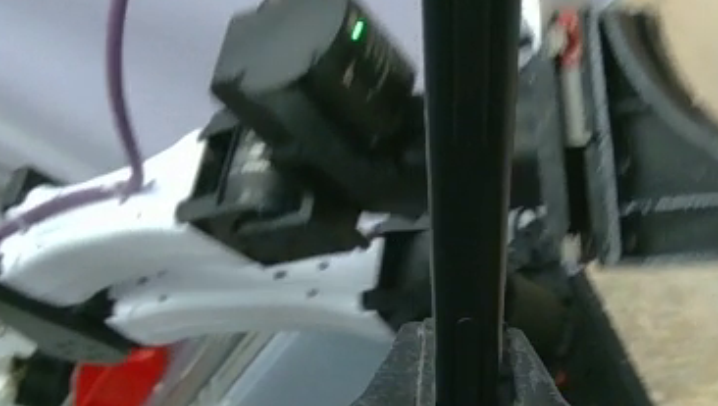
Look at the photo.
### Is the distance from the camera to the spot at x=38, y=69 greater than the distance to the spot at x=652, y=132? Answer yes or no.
Yes.

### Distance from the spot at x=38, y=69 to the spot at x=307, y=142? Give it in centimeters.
50.1

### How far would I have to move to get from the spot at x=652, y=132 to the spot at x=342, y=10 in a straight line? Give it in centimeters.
12.4

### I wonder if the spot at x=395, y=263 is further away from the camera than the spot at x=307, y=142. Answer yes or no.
Yes.

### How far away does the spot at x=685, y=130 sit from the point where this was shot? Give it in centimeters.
30.7

